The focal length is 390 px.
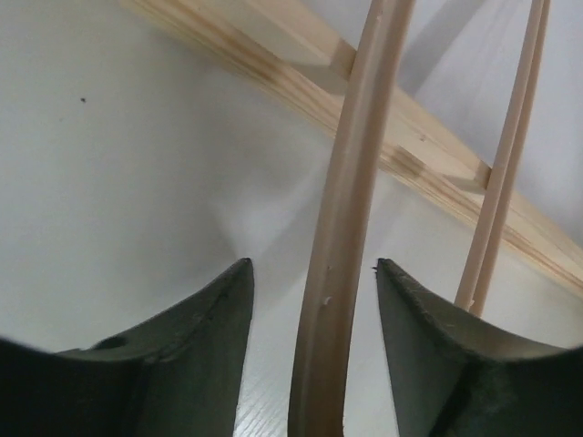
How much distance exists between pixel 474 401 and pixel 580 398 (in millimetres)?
21

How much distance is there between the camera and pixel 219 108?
149mm

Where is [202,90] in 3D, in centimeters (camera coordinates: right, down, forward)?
(-3.2, -4.6, 14.4)

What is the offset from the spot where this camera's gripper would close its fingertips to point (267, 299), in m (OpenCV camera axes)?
(-0.019, 0.016, 0.018)

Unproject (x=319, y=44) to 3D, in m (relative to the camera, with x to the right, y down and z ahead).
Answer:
(0.008, -0.052, 0.117)

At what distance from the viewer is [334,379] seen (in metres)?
0.100

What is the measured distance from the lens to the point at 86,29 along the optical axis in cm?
12.3

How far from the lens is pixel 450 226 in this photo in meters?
0.238

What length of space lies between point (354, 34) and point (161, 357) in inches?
6.79

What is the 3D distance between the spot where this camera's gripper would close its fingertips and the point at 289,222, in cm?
2.9

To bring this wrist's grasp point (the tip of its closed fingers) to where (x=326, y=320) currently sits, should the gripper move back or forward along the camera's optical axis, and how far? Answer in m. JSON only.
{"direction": "back", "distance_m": 0.047}

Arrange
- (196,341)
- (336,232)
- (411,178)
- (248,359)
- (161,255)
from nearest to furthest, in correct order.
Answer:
(196,341), (336,232), (161,255), (248,359), (411,178)

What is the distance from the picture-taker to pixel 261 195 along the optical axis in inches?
6.38

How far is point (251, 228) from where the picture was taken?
0.160 m

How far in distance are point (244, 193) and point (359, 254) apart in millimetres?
65

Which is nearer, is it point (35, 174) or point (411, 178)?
point (35, 174)

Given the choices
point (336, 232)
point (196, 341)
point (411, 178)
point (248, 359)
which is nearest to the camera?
point (196, 341)

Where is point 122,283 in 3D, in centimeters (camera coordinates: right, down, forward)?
(-5.6, 2.2, 13.4)

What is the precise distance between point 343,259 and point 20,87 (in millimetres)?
103

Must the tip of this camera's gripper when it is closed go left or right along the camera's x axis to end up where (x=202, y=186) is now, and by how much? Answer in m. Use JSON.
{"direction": "left", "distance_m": 0.042}

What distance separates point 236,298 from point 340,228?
0.118ft

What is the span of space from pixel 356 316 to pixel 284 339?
0.145 ft

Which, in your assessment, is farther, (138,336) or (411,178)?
(411,178)

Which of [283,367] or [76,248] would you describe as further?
[283,367]

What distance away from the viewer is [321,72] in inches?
4.90

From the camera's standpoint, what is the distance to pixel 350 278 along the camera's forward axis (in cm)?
10.5

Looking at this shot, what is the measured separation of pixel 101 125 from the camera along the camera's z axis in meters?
0.127
